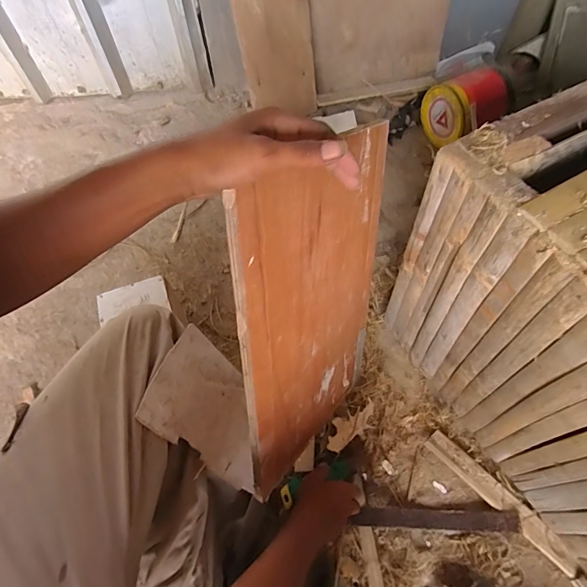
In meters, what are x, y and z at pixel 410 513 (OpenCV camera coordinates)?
(0.189, 0.355, 0.621)

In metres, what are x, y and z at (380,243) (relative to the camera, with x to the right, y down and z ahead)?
(0.197, -0.115, 0.879)

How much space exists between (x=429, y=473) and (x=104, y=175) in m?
0.645

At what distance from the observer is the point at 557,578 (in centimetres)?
56.7

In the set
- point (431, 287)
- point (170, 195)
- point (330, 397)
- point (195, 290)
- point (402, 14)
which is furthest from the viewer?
point (402, 14)

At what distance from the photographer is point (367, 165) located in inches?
18.73

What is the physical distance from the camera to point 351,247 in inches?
20.10

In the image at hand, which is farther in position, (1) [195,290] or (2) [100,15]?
(2) [100,15]

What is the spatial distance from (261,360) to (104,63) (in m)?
1.171

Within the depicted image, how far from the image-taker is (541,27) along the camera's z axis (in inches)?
41.29

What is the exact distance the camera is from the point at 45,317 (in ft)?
2.758

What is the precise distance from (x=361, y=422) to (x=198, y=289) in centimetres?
45.3

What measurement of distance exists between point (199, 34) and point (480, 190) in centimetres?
104.3

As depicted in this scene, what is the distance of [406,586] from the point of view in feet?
1.914

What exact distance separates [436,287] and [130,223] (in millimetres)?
413

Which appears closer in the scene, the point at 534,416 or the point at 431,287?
the point at 534,416

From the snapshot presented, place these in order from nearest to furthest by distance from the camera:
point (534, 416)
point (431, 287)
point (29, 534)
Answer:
point (29, 534)
point (534, 416)
point (431, 287)

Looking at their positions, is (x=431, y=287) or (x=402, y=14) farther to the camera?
(x=402, y=14)

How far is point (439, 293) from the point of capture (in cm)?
53.8

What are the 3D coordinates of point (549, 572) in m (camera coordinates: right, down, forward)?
(0.378, 0.412, 0.569)

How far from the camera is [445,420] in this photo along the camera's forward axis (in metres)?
0.676

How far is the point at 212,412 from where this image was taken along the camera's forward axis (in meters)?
0.585

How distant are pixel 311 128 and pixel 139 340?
0.379m
